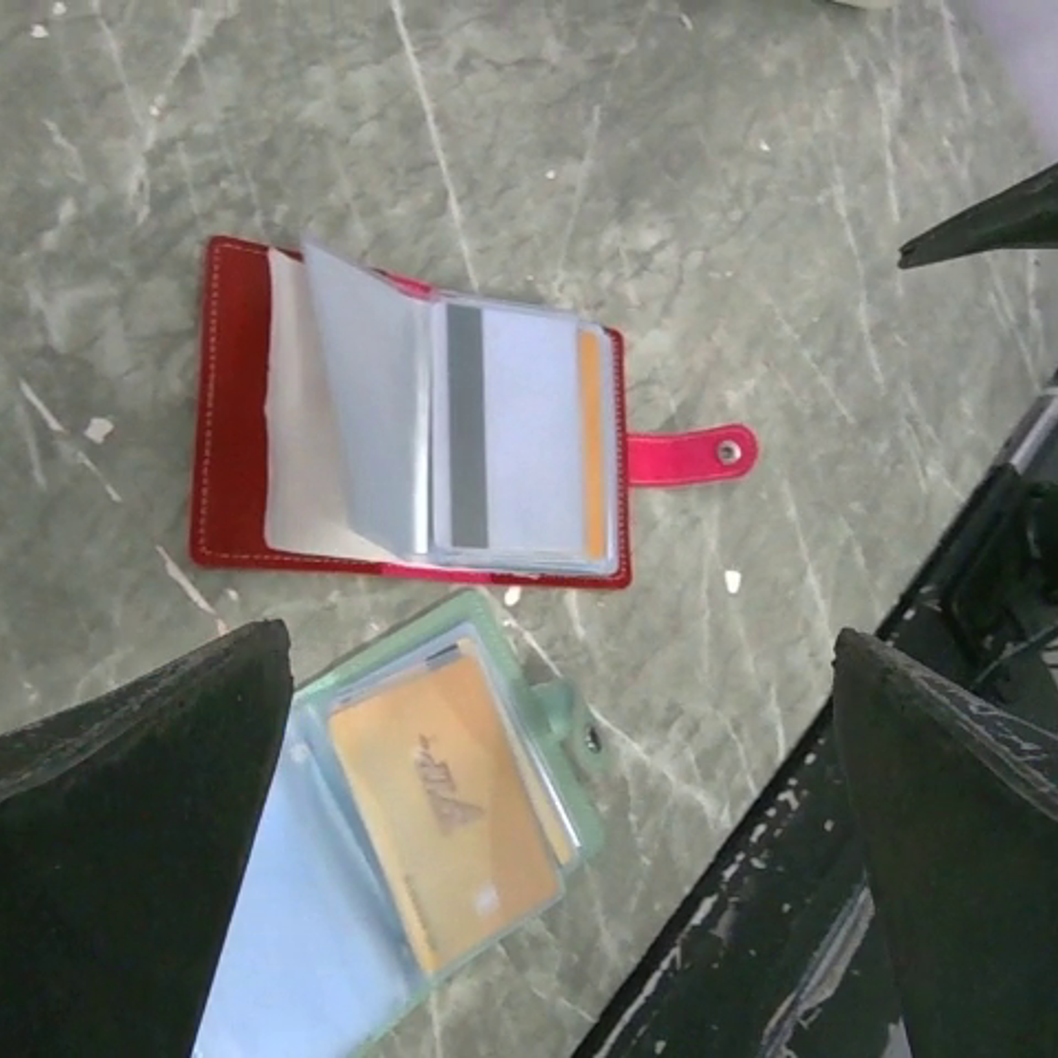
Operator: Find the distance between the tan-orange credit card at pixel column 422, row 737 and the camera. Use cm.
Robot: approximately 30.4 centimetres
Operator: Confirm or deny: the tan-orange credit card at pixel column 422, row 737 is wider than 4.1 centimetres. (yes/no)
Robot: yes
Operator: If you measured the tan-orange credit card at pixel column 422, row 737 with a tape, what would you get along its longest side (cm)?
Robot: approximately 8.6 centimetres
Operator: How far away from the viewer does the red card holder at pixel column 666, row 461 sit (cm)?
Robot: approximately 38.1 centimetres
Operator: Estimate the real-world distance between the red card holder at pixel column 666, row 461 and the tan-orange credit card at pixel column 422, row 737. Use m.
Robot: approximately 0.148 metres
